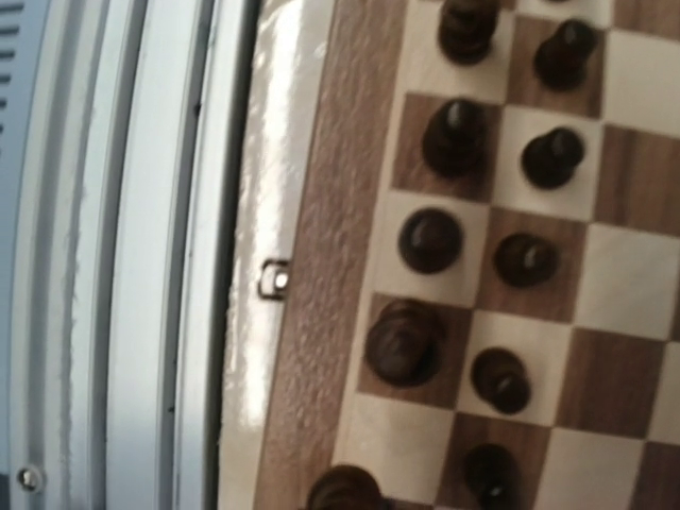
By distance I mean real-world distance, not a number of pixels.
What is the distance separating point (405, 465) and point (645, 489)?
0.246 feet

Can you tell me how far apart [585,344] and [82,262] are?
7.02 inches

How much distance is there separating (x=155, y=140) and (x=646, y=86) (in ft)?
0.552

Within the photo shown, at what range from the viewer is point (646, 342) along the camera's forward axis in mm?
146

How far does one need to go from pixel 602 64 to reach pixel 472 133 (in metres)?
0.068

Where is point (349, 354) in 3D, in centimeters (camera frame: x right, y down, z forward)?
(0.4, 2.9, 15.9)

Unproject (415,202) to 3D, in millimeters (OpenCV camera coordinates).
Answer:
(24, -15, 157)

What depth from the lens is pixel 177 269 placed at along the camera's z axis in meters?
0.195

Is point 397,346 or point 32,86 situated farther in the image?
point 32,86

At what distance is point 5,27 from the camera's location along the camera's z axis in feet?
0.670

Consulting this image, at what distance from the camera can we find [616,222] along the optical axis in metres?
0.148

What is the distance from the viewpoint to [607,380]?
147 mm

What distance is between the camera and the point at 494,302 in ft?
0.501

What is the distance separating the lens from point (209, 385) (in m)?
0.192

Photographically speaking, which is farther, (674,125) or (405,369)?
(674,125)

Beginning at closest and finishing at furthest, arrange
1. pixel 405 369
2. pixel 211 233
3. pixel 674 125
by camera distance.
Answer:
pixel 405 369
pixel 674 125
pixel 211 233

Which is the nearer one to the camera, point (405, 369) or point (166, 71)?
point (405, 369)

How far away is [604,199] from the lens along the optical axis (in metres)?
0.148

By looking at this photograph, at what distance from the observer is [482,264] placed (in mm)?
154

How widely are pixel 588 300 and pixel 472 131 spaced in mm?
68

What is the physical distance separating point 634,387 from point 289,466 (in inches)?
4.22

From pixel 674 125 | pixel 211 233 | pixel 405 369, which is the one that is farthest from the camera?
pixel 211 233

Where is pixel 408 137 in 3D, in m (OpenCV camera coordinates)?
(0.022, -0.035, 0.158)
